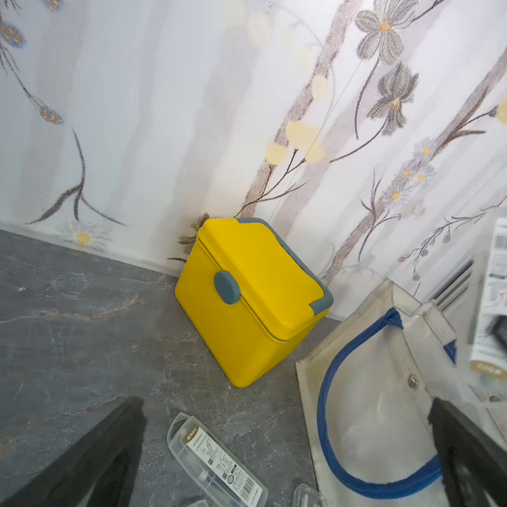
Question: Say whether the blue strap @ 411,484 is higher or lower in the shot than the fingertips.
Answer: The blue strap @ 411,484 is lower in the shot.

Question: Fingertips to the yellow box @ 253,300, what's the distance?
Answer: The gap is 28.4 cm.

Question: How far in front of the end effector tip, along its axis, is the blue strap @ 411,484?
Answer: About 8.1 cm.

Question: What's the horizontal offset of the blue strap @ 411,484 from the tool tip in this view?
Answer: 11.6 cm to the right, approximately.

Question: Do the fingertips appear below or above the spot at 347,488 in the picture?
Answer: The fingertips appear above the spot at 347,488 in the picture.

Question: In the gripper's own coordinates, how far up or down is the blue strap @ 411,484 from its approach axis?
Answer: Looks like 21.4 cm down.

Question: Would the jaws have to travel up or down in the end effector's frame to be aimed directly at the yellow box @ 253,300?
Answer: It's down.

